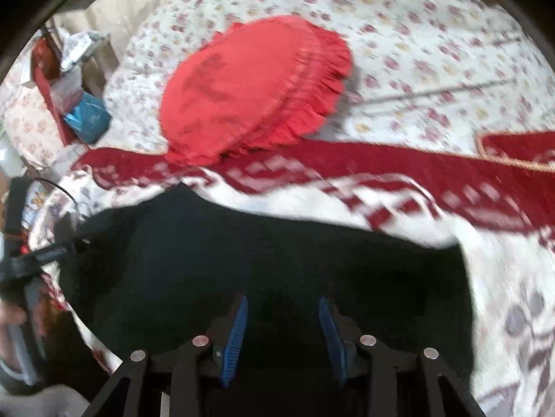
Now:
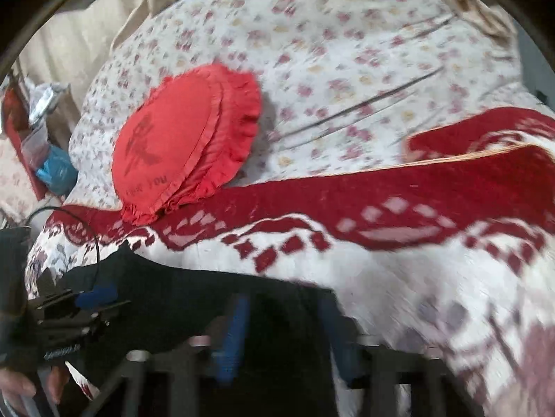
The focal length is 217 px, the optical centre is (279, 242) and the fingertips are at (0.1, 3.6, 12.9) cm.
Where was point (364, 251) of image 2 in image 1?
[476, 226]
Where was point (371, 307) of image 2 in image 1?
[486, 280]
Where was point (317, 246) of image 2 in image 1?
[432, 213]
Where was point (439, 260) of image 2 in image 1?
[528, 250]
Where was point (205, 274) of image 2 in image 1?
[306, 226]
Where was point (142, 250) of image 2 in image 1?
[200, 192]
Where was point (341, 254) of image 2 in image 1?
[455, 225]
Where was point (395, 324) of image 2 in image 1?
[506, 299]
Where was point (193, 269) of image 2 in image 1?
[285, 219]
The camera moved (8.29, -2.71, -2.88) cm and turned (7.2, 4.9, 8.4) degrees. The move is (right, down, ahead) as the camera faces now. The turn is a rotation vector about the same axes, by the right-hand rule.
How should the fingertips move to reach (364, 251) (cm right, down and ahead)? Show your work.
Same point in image 1: (476, 226)
Lens distortion: too large to triangulate
Depth ≈ 16.9 cm
Right of the camera ≈ 7.0 cm
Down from the camera ≈ 0.7 cm
From the fingertips = (right, down, depth) - fingertips = (7.0, 0.7, 16.9) - (0.1, 3.6, 12.9) = (6.9, -2.9, 4.0) cm
If I closed now, would that point be between the fingertips? no
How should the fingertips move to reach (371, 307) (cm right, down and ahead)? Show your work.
Same point in image 1: (486, 280)
Lens distortion: too large to triangulate
Depth ≈ 14.4 cm
Right of the camera ≈ 6.7 cm
Down from the camera ≈ 4.7 cm
From the fingertips = (right, down, depth) - fingertips = (6.7, 4.7, 14.4) - (0.1, 3.6, 12.9) = (6.6, 1.1, 1.5) cm
If I closed now, would that point be between the fingertips? no
